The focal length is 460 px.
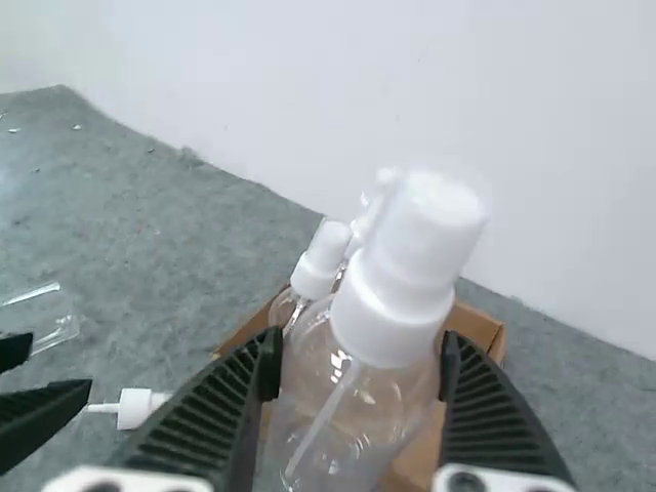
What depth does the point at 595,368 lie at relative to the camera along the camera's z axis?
0.411 meters

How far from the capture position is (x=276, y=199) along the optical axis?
1.803 feet

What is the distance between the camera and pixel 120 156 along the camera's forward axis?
1.867ft

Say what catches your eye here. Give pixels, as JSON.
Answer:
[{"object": "clear bottle", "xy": [354, 394]}]

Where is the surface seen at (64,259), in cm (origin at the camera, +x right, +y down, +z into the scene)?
(-23.9, 1.2, 40.4)

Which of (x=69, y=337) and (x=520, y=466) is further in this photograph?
(x=69, y=337)

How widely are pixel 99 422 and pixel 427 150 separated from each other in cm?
35.1

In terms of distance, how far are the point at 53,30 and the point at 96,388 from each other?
558 mm

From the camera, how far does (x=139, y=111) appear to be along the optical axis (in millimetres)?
619

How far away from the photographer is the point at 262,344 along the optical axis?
116 millimetres

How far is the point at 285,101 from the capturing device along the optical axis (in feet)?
1.653

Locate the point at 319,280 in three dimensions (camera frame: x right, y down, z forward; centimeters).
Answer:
(-1.0, 1.8, 24.4)

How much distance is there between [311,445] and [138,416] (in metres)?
0.195

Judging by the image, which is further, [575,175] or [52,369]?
[575,175]

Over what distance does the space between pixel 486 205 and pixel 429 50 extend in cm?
15.2

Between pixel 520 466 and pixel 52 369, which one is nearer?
pixel 520 466

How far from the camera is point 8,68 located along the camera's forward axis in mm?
720

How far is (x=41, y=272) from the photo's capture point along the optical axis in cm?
38.6
